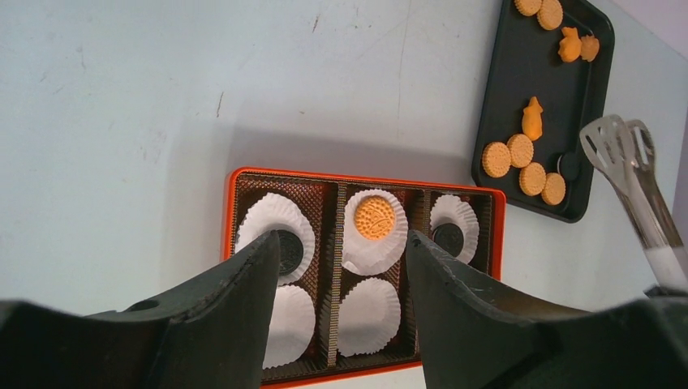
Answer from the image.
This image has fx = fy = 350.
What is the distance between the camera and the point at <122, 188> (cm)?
About 31.0 centimeters from the camera.
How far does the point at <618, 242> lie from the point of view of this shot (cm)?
It's roughly 61.5 centimeters from the lens.
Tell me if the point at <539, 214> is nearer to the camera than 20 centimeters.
nope
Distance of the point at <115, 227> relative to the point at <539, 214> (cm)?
It comes to 52.4 centimeters.
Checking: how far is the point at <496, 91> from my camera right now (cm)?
The point at <496, 91> sits about 49.0 centimeters away.
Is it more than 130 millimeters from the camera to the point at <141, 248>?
yep
